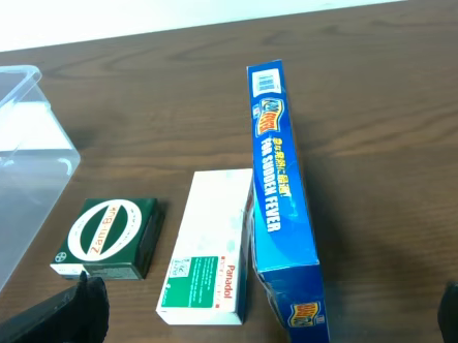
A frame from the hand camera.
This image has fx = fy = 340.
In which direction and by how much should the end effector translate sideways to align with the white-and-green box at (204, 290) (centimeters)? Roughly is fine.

Just about 4 cm left.

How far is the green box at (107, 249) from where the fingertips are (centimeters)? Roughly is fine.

19 cm away.

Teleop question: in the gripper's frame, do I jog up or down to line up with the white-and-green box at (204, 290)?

You'd move down.

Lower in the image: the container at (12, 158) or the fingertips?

In the image, the fingertips appear lower than the container at (12, 158).

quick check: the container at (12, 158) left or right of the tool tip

Left, no doubt.

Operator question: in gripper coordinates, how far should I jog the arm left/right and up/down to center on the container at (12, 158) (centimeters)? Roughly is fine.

Shift 21 cm left and 2 cm down.

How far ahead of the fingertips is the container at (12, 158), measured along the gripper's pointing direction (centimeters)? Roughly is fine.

18 cm.

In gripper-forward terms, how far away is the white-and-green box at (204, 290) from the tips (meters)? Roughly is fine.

Roughly 0.09 m.

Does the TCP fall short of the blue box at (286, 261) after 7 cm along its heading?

No

